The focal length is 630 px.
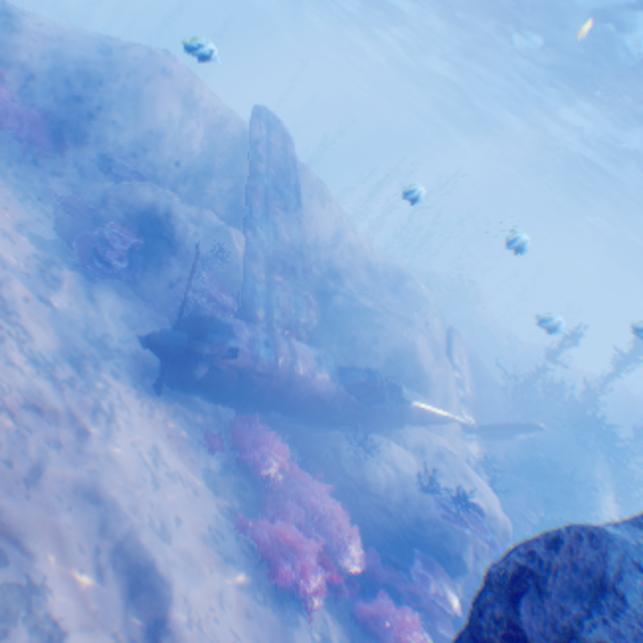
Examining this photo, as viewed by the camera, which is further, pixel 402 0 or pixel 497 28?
pixel 402 0

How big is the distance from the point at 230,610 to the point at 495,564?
3743mm

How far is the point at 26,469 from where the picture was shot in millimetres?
6526

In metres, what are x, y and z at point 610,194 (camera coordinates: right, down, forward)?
(17.20, -7.91, 38.97)

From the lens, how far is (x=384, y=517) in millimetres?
12053

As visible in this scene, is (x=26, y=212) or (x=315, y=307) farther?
(x=315, y=307)

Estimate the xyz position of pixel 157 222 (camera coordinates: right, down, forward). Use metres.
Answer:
(-3.49, -2.13, 12.95)

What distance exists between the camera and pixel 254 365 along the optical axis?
35.8ft

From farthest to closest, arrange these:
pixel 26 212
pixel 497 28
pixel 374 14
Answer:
pixel 374 14 → pixel 497 28 → pixel 26 212

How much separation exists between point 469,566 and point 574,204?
139 ft

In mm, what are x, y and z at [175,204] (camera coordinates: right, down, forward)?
(-3264, -2624, 13556)

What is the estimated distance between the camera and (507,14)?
24.0 m

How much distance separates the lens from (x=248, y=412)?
37.8 feet

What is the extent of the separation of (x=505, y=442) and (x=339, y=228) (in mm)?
8012

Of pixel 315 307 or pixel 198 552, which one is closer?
pixel 198 552

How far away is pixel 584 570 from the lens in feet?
16.3

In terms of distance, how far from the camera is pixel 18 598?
16.7ft

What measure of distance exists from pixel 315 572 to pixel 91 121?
10.7m

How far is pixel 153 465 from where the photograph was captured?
28.9 feet

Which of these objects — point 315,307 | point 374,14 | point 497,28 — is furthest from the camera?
point 374,14

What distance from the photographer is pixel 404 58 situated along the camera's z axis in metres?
42.6

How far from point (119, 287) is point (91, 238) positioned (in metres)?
1.21

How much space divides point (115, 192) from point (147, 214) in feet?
2.60
